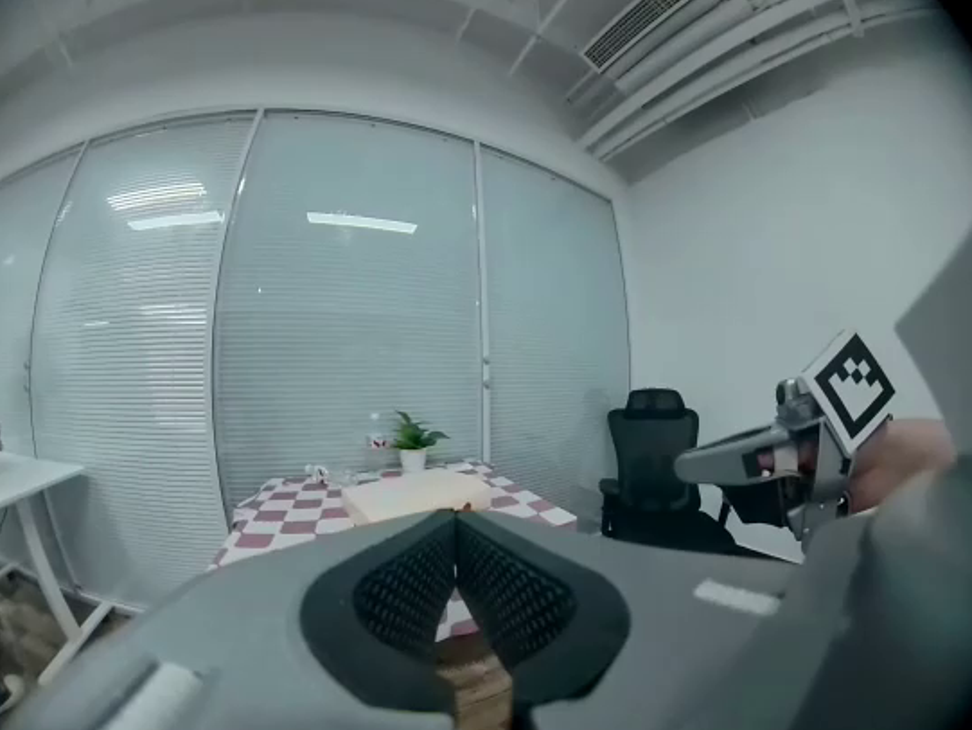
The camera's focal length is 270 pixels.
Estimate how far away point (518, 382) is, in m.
1.254
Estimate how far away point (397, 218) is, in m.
1.059
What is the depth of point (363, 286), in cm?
101.3
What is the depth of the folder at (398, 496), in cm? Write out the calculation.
Real size: about 36.8 cm
Opposite edges: (343, 503), (488, 485)
Size in pixels = sqrt((488 - 343)^2 + (503 - 485)^2) = 146 px
Depth = focal length * real size / size in pixels = 270 * 36.8 / 146 = 68.1 cm
